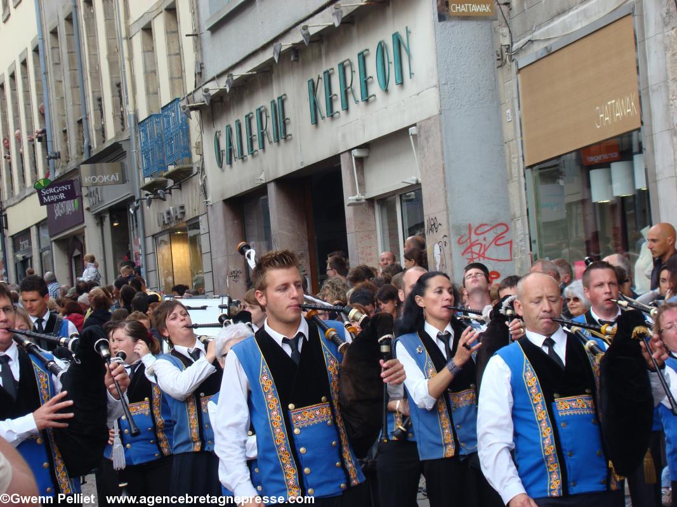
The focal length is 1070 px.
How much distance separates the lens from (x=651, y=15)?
10672 millimetres

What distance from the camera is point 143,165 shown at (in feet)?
84.0

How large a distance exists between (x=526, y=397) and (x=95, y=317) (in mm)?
8690

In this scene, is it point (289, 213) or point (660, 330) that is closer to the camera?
point (660, 330)

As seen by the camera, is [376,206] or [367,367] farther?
[376,206]

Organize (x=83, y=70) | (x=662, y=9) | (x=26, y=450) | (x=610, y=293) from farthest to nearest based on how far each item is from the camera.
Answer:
(x=83, y=70) > (x=662, y=9) > (x=610, y=293) > (x=26, y=450)

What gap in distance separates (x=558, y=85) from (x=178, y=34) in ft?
43.5

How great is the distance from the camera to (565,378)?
5.20 metres

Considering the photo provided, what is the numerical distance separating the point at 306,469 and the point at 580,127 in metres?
8.01

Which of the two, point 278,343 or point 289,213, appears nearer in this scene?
point 278,343

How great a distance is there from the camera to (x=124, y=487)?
792 centimetres

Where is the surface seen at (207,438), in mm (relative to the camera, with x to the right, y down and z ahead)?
(-895, 1260, 7316)

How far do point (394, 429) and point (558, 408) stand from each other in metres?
1.97

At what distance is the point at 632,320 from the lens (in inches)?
192

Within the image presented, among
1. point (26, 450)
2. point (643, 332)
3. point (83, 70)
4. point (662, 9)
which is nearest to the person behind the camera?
point (643, 332)

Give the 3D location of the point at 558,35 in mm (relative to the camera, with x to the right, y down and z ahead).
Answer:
(2540, -2529, 12422)

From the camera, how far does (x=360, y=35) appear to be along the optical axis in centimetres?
1617

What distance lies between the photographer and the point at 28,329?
736cm

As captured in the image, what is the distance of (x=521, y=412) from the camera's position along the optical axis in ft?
17.0

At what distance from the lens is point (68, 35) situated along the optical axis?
31.7 metres

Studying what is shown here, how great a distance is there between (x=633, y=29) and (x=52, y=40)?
25783 millimetres

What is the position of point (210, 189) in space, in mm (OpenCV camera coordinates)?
(-2667, -1340, 22344)

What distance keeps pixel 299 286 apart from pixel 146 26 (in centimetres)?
2108
